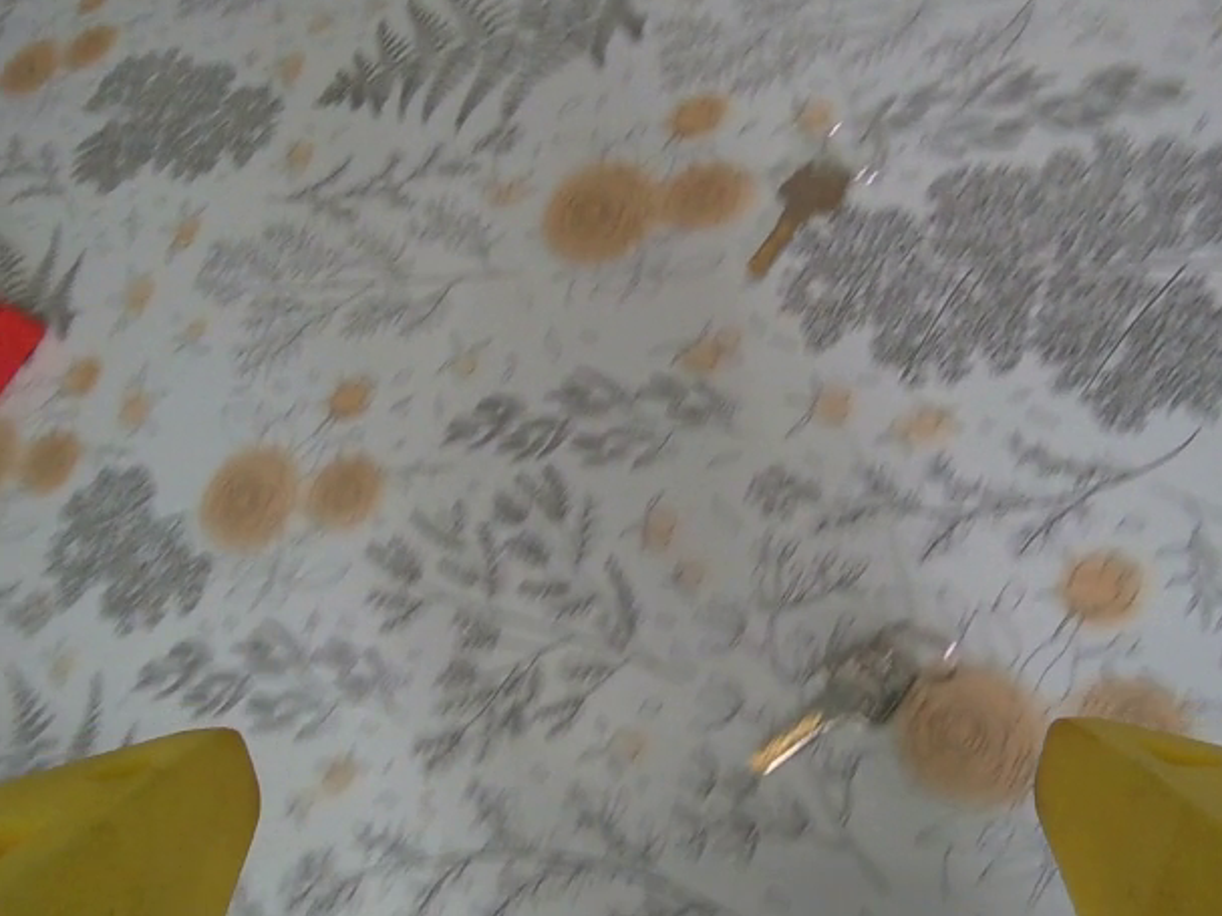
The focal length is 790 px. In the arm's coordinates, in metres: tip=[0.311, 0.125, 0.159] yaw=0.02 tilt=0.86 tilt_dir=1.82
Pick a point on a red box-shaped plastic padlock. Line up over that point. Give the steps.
Red box-shaped plastic padlock: pixel (17, 333)
Going straight down, the gripper lands at: (771, 775)
Gap right in the image ≈ -0.314 m
Gap up in the image ≈ 0.187 m
Image right, in the arm's axes = (cos(yaw), sin(yaw)) = (cos(0.02), sin(0.02)) = (1.000, 0.020)
Image up, in the arm's axes = (-sin(yaw), cos(yaw)) = (-0.020, 1.000)
Move = gap right × image right + gap up × image up = -0.314 × (1.000, 0.020) + 0.187 × (-0.020, 1.000) = (-0.318, 0.181) m
Goal = tip + move = (0.311, 0.125) + (-0.318, 0.181) = (-0.007, 0.306) m
Distance to move = √((-0.318)² + 0.181²) = 0.366 m
Already lined up (within 0.02 m)? 0.366 ≥ 0.02, so no
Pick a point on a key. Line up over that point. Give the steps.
Key: pixel (818, 184)
Going straight down, the gripper lands at: (771, 775)
Gap right in the image ≈ 0.034 m
Gap up in the image ≈ 0.198 m
Image right, in the arm's axes = (cos(yaw), sin(yaw)) = (cos(0.02), sin(0.02)) = (1.000, 0.020)
Image up, in the arm's axes = (-sin(yaw), cos(yaw)) = (-0.020, 1.000)
Move = gap right × image right + gap up × image up = 0.034 × (1.000, 0.020) + 0.198 × (-0.020, 1.000) = (0.030, 0.199) m
Goal = tip + move = (0.311, 0.125) + (0.030, 0.199) = (0.341, 0.324) m
Distance to move = √(0.030² + 0.199²) = 0.201 m
Already lined up (within 0.02 m)? 0.201 ≥ 0.02, so no
